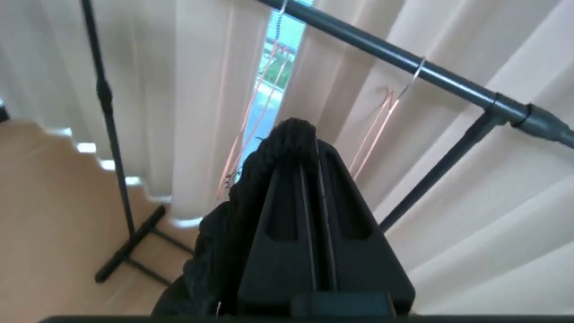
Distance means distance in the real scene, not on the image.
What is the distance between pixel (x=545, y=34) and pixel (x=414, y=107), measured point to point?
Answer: 0.24 m.
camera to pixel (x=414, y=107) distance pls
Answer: 0.66 m.
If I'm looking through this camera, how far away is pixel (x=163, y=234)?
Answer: 1.36 m.
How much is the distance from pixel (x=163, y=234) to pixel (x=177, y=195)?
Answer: 0.24 m.
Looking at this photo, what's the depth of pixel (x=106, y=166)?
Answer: 1.52 m.
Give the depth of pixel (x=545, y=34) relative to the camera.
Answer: 0.46 m.
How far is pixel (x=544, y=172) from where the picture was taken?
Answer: 0.59 m.
